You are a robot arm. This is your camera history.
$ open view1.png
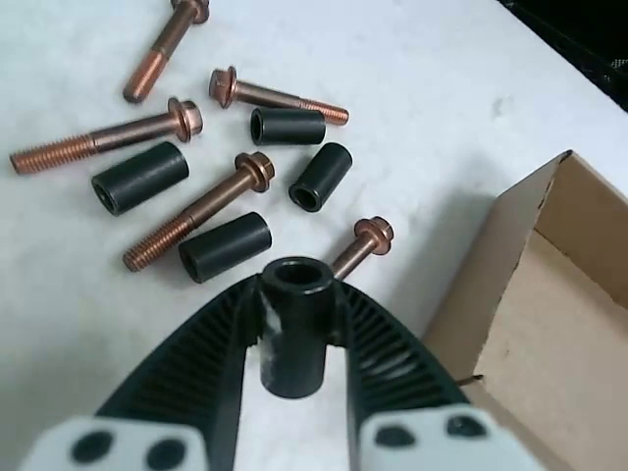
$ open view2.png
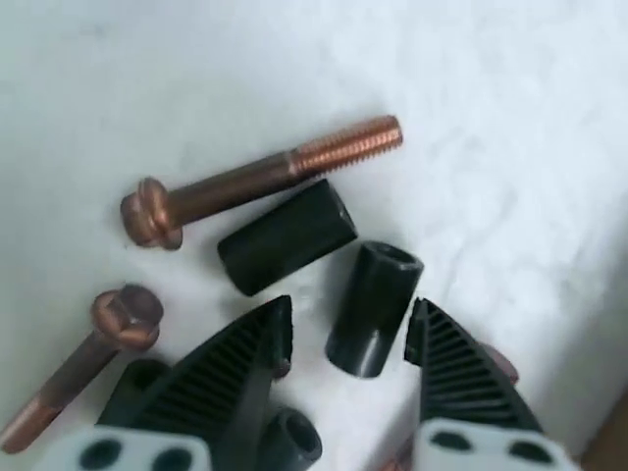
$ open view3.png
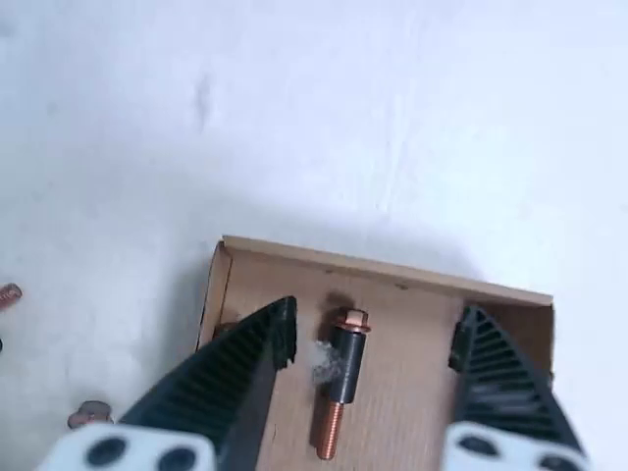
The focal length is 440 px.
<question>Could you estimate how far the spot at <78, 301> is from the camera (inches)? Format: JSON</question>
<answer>{"value_in": 8.8}</answer>
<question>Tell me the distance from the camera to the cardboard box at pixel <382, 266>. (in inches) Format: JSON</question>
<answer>{"value_in": 7.3}</answer>
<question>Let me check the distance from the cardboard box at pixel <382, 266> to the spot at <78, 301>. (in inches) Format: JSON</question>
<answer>{"value_in": 6.1}</answer>
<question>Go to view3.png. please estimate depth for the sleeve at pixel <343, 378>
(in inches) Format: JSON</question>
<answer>{"value_in": 8.8}</answer>
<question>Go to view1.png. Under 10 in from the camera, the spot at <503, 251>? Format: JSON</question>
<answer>{"value": true}</answer>
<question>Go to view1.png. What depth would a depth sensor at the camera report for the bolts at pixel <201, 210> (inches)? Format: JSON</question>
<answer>{"value_in": 7.5}</answer>
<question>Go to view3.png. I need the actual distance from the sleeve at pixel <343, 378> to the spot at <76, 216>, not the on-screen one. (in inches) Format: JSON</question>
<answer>{"value_in": 6.2}</answer>
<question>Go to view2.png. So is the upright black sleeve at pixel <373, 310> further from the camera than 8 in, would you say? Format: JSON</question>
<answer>{"value": false}</answer>
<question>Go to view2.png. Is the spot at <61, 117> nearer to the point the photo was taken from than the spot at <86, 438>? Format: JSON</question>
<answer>{"value": false}</answer>
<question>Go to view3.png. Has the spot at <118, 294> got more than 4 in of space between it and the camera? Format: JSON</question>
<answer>{"value": true}</answer>
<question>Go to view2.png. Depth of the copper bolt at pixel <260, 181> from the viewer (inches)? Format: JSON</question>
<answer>{"value_in": 4.5}</answer>
